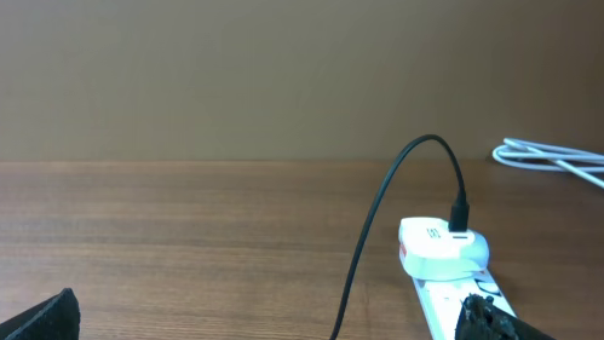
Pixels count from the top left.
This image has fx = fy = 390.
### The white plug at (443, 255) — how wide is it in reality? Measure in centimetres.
7.0

